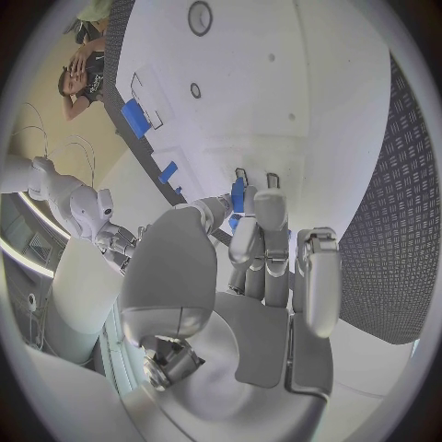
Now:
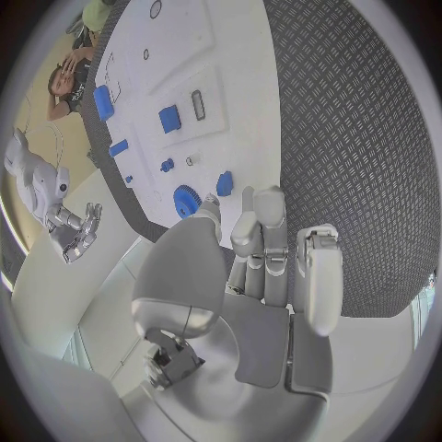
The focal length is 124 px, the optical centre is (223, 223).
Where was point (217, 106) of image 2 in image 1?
[295, 195]
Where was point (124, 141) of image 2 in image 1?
[172, 163]
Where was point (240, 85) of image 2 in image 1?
[324, 188]
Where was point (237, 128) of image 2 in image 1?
[307, 214]
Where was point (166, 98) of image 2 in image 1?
[230, 153]
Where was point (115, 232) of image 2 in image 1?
[153, 203]
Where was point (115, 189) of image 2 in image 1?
[155, 178]
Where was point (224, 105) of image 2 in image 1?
[301, 195]
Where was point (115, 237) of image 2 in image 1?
[153, 207]
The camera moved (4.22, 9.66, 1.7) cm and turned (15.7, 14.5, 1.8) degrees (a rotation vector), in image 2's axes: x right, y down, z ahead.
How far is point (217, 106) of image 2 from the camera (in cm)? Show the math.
In image 1: (295, 195)
Lens distortion: too large to triangulate
Depth by eye ≈ 9.8 cm
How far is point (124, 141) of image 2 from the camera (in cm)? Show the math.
In image 1: (172, 163)
Lens distortion: too large to triangulate
Depth by eye ≈ 17.3 cm
